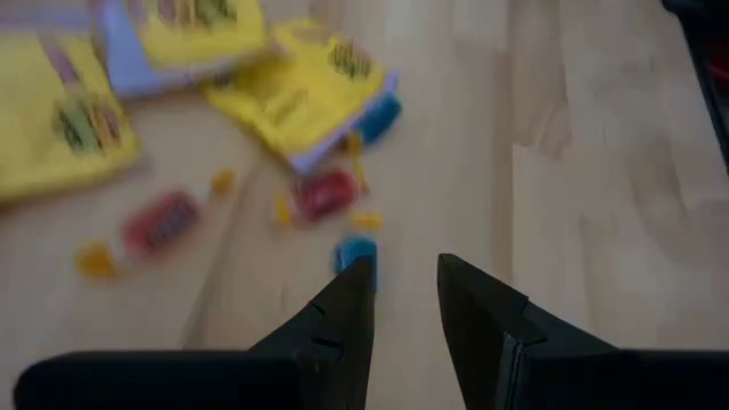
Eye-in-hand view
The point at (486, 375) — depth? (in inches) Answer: Close to 2.8 inches.
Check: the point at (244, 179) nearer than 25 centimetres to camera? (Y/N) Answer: Y
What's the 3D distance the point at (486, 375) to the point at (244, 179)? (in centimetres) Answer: 13.0 centimetres or so.
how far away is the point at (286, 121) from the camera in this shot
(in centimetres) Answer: It's roughly 17.1 centimetres from the lens.
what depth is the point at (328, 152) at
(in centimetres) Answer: It's about 17.9 centimetres away.
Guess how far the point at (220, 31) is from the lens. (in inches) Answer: I'd estimate 6.9 inches.
